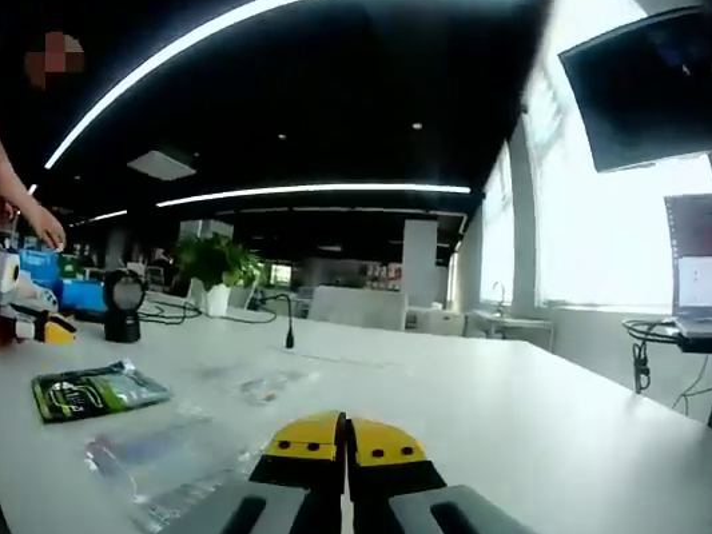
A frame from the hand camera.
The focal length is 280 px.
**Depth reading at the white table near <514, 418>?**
10.1 inches

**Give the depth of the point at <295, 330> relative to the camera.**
33.6 inches

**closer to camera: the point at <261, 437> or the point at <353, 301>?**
the point at <261, 437>

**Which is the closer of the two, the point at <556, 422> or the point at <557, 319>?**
the point at <556, 422>

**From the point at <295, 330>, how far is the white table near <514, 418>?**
27.7 inches

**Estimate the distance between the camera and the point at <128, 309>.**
15.6 inches

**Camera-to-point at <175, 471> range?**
5.0 inches

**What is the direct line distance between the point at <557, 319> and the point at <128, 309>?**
75.2 inches

